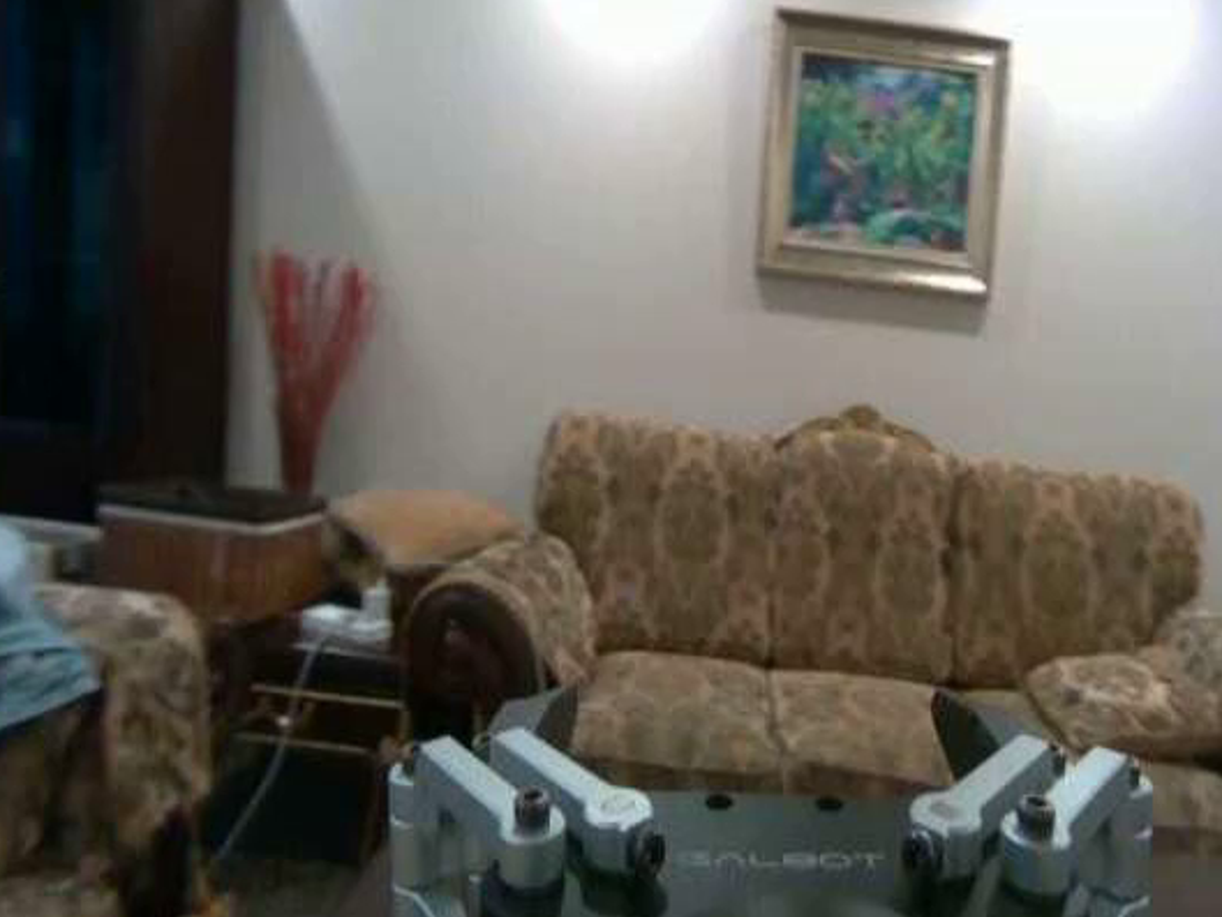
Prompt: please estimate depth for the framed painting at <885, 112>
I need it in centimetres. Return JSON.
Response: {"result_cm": 253.2}

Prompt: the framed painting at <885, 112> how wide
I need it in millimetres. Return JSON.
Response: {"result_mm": 776}

